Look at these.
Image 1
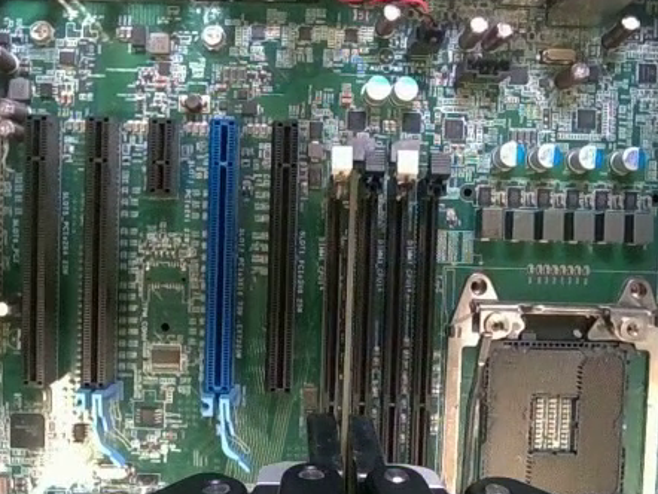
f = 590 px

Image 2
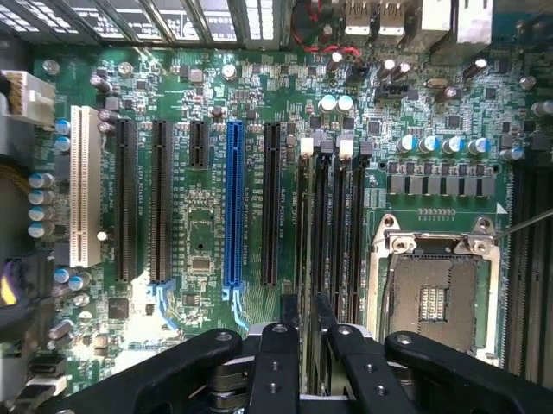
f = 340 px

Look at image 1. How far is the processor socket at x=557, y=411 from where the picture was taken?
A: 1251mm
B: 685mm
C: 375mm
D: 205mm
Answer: D
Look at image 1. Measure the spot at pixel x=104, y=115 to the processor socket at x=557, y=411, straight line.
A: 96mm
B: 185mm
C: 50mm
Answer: B
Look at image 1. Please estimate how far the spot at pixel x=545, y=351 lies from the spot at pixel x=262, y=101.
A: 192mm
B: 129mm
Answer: B
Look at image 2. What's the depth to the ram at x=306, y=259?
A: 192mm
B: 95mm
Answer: A
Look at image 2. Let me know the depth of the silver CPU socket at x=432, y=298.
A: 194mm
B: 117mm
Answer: A
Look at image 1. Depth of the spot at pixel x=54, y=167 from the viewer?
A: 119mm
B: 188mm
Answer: B
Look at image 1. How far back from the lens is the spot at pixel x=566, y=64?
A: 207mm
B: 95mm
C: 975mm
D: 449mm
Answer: A
